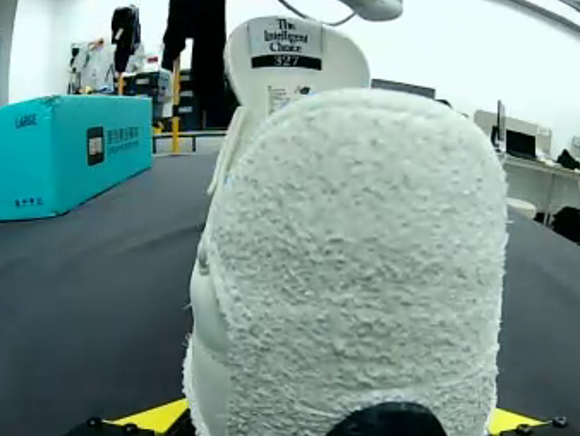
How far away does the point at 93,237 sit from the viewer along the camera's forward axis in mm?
333

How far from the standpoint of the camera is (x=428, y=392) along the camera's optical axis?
0.061m

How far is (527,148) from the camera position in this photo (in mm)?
2906

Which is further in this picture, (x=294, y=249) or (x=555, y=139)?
(x=555, y=139)

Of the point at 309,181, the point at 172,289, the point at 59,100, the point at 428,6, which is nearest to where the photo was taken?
the point at 309,181

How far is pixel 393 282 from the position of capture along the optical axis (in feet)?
0.203

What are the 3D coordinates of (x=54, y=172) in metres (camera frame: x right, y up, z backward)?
(-0.302, 0.067, -0.391)

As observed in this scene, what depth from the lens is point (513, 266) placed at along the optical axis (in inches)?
11.44

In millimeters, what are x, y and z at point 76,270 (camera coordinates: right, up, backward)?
(-177, -37, -260)

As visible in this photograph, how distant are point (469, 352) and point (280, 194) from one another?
1.90 inches

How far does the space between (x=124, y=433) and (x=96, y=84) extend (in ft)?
12.396

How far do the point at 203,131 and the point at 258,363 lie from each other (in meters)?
2.767

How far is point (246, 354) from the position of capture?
0.219ft

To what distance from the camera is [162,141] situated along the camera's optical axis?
3112 millimetres

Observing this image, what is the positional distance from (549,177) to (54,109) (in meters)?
4.240

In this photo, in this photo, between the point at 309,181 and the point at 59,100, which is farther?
the point at 59,100

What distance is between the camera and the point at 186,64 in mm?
2623

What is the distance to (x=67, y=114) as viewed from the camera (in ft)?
1.334

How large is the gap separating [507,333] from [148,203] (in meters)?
0.434

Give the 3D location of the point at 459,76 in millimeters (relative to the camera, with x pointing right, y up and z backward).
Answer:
(1574, 1424, -3052)

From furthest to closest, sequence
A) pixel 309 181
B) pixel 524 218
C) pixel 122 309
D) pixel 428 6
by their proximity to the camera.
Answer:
pixel 428 6
pixel 524 218
pixel 122 309
pixel 309 181

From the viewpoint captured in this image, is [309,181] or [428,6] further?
[428,6]

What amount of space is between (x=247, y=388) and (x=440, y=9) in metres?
3.764
